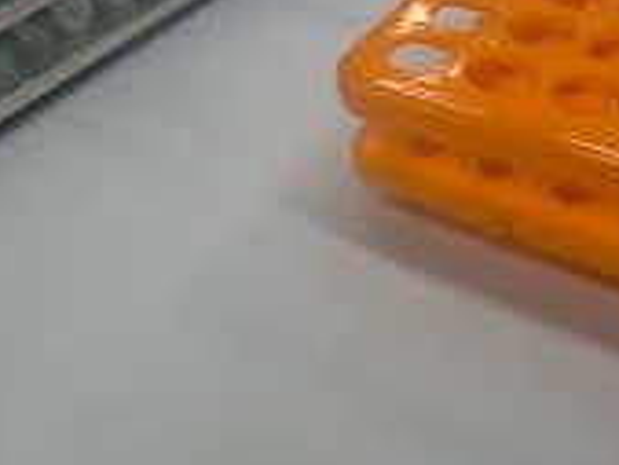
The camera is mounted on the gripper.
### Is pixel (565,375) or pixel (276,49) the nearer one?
Pixel (565,375)

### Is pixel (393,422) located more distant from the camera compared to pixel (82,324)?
No

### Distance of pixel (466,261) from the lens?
22.6 centimetres

